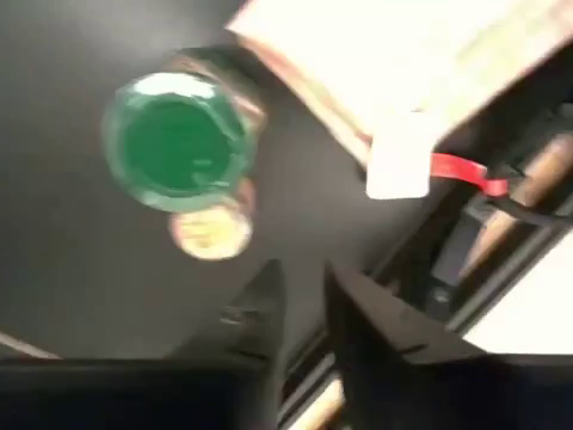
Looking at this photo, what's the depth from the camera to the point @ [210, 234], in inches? 7.6in
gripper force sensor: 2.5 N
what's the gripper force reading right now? 2.5 N
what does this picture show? a blurry view from above of a dark surface with a round green-topped item, a smaller round yellowish item next to it, and some pale and red things off to the right.
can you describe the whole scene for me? the camera looks down at a dark grey surface, with a round green-topped item at the upper left and a smaller pale yellowish round item just below it. a large whitish, box-like object sits at the top right, near a white tag-like piece and a bit of red. dark gripper parts reach in from the bottom, and everything is fairly blurry.
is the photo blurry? yes, the whole picture looks quite blurry.
